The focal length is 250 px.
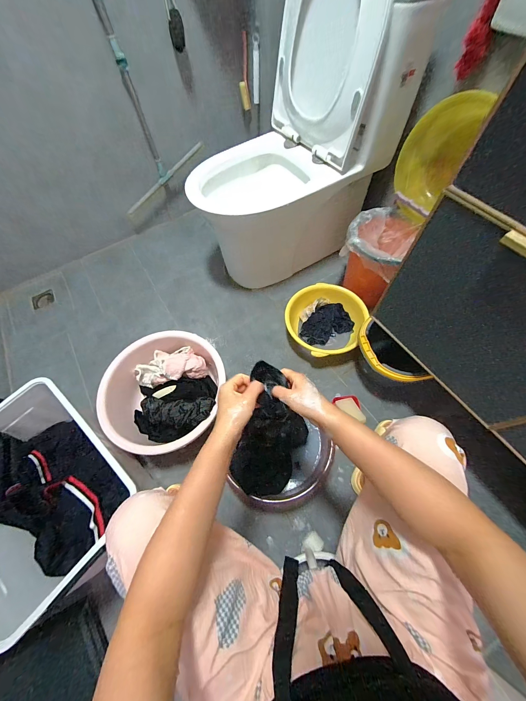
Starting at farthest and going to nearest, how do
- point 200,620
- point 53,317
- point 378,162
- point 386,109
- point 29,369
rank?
point 53,317
point 29,369
point 378,162
point 386,109
point 200,620

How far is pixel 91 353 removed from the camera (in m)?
1.009

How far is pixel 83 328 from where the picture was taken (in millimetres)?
1065

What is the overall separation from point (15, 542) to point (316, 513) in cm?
73.1

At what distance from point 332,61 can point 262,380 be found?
0.845 meters

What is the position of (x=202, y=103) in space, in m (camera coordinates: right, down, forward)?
(-0.242, -0.983, 1.009)

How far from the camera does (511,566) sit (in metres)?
0.244

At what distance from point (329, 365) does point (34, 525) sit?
93.0 cm

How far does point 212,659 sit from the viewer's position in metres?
0.326

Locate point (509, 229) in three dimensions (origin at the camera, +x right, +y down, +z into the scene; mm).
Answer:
(358, -176, 368)

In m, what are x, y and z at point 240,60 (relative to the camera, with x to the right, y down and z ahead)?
(-0.083, -1.082, 0.946)

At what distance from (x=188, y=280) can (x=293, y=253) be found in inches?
18.99

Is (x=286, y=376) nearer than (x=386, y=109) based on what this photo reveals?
Yes

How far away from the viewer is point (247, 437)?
0.722 m

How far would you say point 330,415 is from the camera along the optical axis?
1.223ft

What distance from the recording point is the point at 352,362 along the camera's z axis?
90.8cm

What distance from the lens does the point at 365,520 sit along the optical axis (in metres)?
0.438

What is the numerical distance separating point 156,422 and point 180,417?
0.084 metres

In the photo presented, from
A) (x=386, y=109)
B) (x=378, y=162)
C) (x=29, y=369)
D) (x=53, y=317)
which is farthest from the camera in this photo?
(x=53, y=317)

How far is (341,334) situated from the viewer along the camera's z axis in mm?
972

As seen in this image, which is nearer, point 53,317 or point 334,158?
point 334,158

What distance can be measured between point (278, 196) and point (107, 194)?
31.88 inches

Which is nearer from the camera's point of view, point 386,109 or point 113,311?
point 386,109
